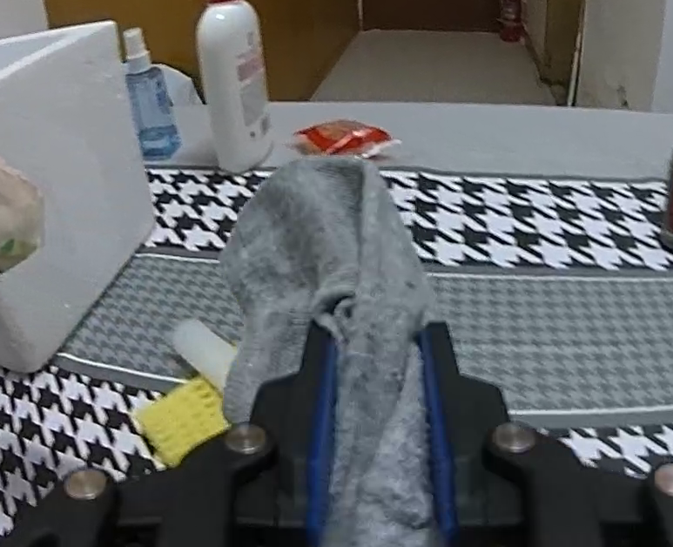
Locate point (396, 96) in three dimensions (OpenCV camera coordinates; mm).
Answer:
(299, -891, 2580)

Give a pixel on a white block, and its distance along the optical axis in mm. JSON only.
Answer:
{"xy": [202, 347], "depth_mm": 273}

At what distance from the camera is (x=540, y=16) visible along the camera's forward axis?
259.5 centimetres

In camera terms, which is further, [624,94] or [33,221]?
[624,94]

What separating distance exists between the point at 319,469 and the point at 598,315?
0.258m

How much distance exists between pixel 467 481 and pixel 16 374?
303 mm

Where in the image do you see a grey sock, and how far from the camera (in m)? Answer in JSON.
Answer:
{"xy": [341, 294], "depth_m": 0.118}

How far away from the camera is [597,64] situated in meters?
1.620

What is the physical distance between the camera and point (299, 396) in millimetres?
95

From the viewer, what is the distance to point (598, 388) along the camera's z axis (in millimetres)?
247

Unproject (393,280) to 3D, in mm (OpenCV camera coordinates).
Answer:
(12, 1, 115)

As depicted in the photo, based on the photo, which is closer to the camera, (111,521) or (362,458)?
(111,521)

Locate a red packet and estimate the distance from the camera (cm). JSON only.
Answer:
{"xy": [346, 138], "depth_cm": 43.7}

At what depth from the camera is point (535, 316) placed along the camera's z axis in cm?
29.3

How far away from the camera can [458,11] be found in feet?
11.328

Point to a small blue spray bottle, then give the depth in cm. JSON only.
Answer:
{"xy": [150, 103], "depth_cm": 46.7}

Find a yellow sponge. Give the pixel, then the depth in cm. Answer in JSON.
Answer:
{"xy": [185, 416], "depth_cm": 24.6}

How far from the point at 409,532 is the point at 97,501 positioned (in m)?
0.053

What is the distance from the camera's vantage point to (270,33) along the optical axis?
6.490 ft

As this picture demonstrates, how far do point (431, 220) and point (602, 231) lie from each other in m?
0.126

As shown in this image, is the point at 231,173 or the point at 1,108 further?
the point at 231,173

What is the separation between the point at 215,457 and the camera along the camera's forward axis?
0.079 m

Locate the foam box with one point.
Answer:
(28, 164)
